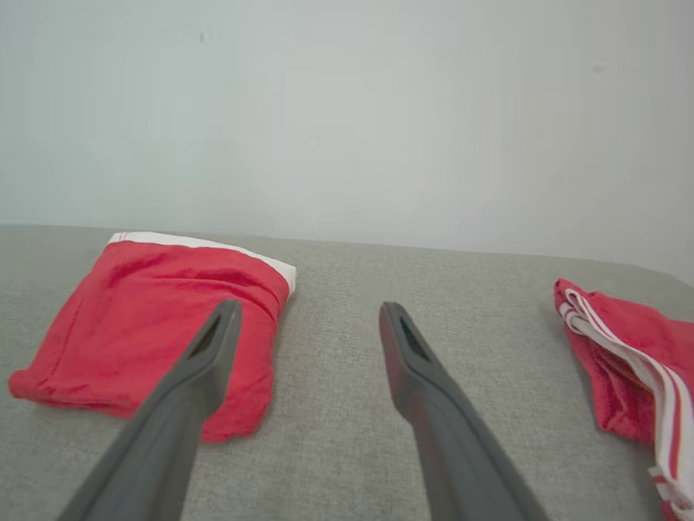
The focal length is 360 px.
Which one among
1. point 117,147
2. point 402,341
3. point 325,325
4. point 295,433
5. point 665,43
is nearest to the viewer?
point 402,341

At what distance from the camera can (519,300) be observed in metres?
0.331

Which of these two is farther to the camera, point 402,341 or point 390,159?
point 390,159

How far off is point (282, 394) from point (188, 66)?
541 millimetres

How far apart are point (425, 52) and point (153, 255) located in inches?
17.57

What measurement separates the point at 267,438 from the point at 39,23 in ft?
2.466

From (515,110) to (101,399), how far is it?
1.900 ft

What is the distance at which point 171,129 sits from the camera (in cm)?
58.8

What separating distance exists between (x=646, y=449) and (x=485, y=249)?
1.444 feet

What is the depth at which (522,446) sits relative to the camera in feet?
0.687

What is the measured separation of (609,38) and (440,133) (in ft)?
0.752

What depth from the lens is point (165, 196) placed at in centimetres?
65.2

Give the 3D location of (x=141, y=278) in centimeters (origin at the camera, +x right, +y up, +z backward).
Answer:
(-14.8, -1.3, -24.5)

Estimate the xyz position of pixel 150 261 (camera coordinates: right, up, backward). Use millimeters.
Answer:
(-150, -1, -260)

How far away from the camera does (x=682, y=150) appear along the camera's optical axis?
1.707ft

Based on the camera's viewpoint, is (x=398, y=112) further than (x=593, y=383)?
Yes

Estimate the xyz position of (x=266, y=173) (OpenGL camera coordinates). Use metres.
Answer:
(-0.139, 0.150, -0.607)

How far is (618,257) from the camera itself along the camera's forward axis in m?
0.607

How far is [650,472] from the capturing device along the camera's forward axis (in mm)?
190

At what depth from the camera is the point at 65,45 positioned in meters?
0.539

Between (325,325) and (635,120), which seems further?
(635,120)

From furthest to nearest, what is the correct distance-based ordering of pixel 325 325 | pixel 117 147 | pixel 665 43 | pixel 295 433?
pixel 117 147 → pixel 665 43 → pixel 325 325 → pixel 295 433

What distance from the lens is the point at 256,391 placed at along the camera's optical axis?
0.655 feet
